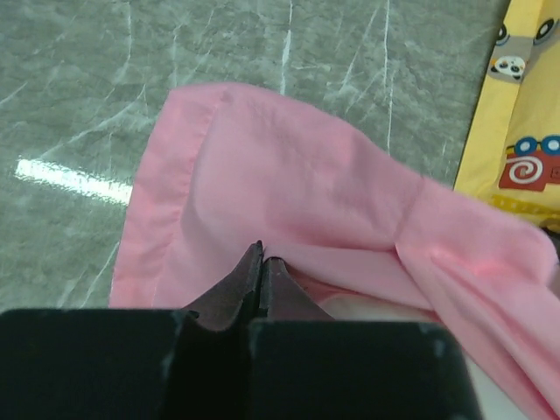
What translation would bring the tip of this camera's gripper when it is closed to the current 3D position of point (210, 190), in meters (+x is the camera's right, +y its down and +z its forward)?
(-0.033, -0.030, 0.046)

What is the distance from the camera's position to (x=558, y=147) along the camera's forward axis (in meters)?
0.296

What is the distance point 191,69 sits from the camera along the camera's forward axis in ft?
0.878

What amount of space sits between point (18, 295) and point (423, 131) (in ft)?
1.168

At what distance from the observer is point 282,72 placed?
0.953ft

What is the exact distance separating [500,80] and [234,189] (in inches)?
12.12

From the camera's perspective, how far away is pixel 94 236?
24.1 centimetres

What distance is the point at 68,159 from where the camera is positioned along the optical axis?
0.239 meters

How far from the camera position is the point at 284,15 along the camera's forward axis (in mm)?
294

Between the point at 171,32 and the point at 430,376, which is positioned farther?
the point at 171,32

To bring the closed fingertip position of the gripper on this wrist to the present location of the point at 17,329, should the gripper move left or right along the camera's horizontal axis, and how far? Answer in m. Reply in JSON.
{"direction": "left", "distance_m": 0.020}

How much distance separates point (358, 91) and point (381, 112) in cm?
3.0

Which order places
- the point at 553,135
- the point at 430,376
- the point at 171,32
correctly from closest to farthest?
the point at 430,376 < the point at 171,32 < the point at 553,135

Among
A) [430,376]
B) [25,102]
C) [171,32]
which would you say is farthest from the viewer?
[171,32]

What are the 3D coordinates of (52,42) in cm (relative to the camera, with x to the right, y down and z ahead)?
(-16.0, -12.0, 24.0)

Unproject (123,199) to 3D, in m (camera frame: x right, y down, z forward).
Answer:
(-0.113, -0.010, 0.248)

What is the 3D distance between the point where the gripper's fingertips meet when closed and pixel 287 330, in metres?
0.117

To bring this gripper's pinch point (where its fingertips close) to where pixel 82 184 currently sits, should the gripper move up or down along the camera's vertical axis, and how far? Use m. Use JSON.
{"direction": "up", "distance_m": 0.038}

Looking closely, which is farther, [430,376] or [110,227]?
[110,227]

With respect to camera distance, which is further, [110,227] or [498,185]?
[498,185]

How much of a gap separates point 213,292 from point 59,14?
0.858ft

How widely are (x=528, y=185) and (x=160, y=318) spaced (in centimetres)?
36.5

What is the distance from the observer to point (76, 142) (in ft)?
0.791

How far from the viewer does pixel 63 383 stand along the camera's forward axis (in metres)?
0.030

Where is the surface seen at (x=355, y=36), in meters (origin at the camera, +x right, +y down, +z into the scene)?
(0.071, -0.162, 0.314)

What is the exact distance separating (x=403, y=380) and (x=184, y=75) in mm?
278

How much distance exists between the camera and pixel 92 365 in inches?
1.22
